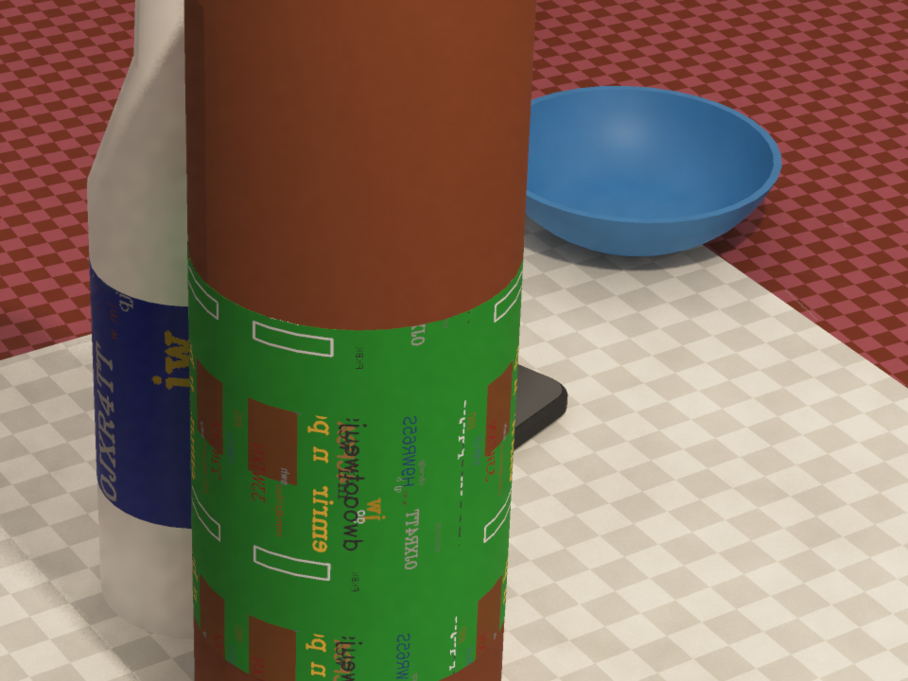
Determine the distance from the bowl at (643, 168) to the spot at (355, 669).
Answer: approximately 15.3 in
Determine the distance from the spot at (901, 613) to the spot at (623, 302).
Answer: approximately 7.8 in
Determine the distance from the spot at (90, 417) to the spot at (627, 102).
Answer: approximately 10.7 in
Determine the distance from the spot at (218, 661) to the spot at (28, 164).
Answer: approximately 14.7 in
